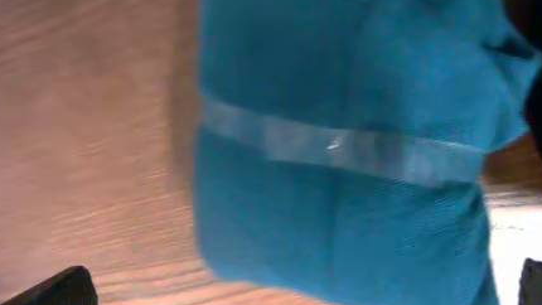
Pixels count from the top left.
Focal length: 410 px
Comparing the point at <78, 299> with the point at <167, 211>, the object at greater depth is the point at <167, 211>.
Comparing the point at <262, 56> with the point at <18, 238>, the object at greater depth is the point at <18, 238>.
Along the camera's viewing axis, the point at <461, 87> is 5.2 inches out.
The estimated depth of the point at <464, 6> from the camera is 5.2 inches.
